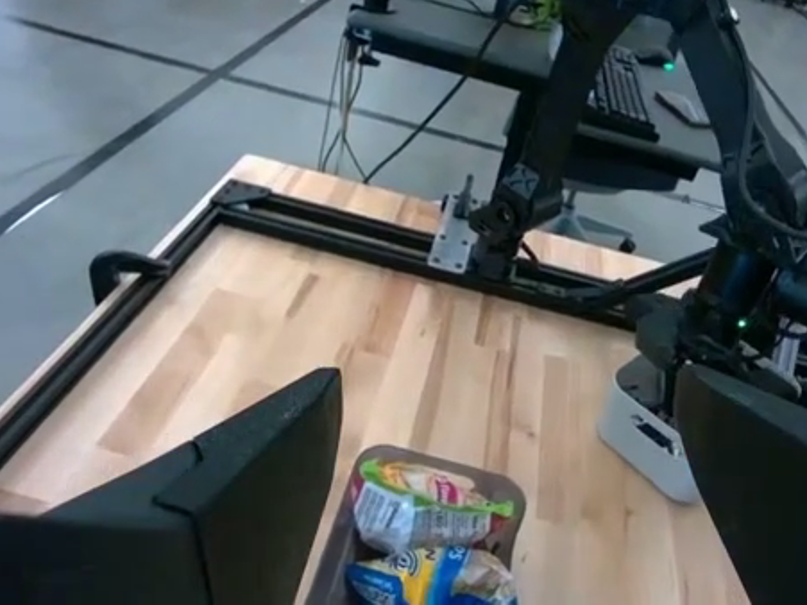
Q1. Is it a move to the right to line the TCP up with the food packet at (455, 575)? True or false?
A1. false

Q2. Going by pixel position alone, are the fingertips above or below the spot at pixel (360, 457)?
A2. above

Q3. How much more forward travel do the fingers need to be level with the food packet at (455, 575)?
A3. 19.6 cm

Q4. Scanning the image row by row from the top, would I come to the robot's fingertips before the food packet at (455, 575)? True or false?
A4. true

